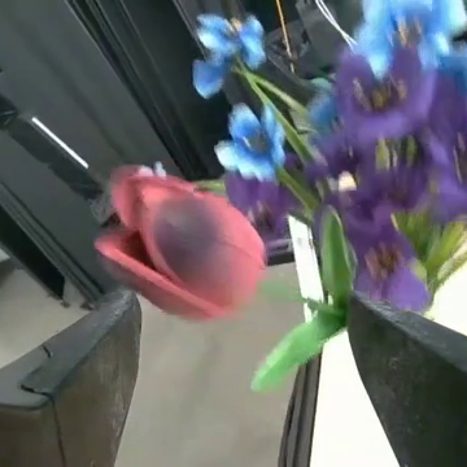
which direction should the robot hand go, and how much, to face the long leaf at (297, 349) straight on
Round it. Use a full sentence.
Answer: Depth aside, aligning with the long leaf at (297, 349) needs a move of 0.03 meters to the right and 0.05 meters down.
How far is it, along the gripper's heading, from the fingertips to the long leaf at (297, 349)? Round it. Use a full sentence.
Answer: Measured along the approach axis, the fingertips are short of the long leaf at (297, 349) by 0.05 meters.
